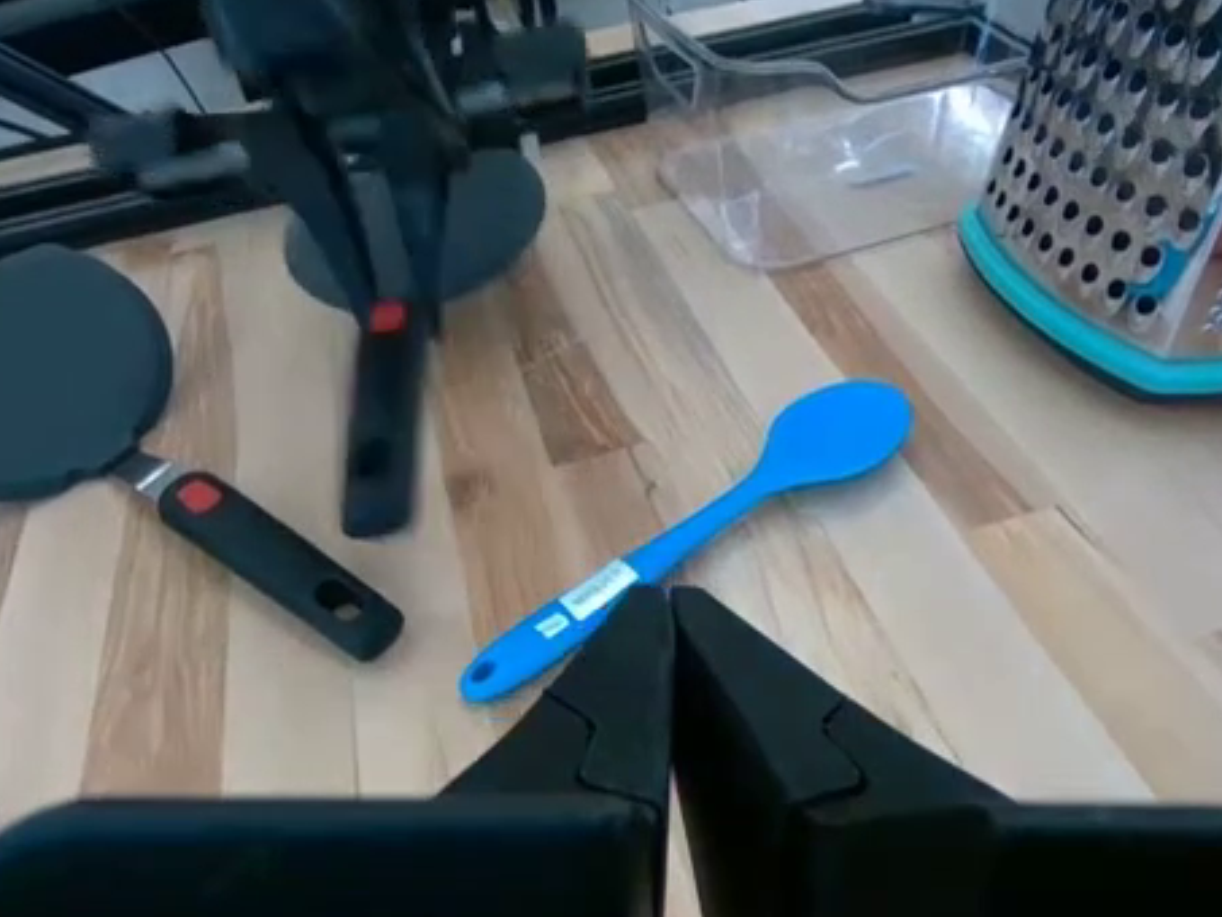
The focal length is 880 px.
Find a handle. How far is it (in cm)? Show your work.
Location: (211, 511)
Edges: (261, 589), (299, 536)
Size in pixels = √((299 - 261)² + (589 - 536)²) = 65 px
Actual size ≈ 2.3 cm
Depth = focal length × actual size / size in pixels = 880 × 2.3 / 65 = 31.1 cm
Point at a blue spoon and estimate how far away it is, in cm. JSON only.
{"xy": [840, 430], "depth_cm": 33.7}
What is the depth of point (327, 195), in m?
0.317
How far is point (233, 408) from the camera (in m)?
0.409
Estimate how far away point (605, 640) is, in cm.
8.5
